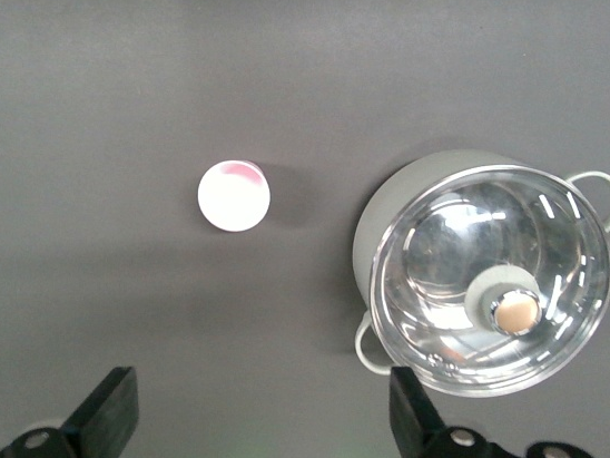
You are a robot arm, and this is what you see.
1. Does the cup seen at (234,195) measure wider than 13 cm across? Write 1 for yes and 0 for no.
0
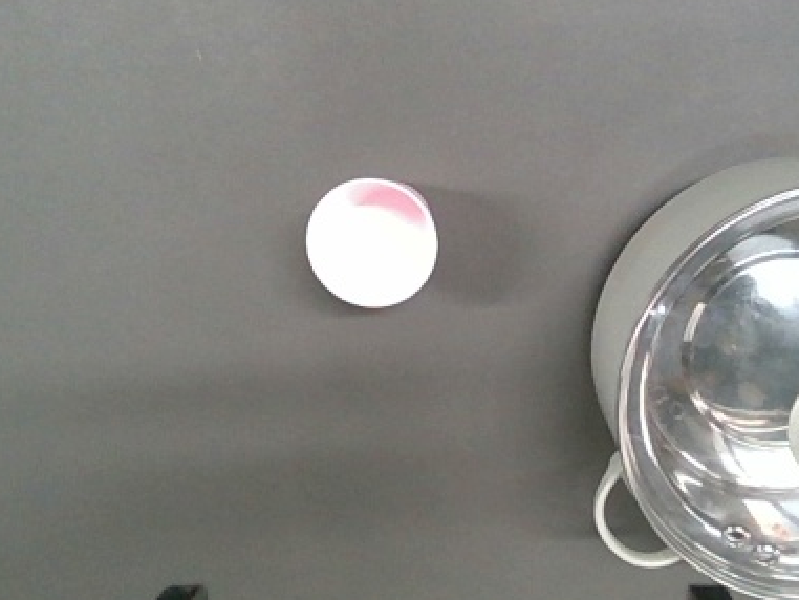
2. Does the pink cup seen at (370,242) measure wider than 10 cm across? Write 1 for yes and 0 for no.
0
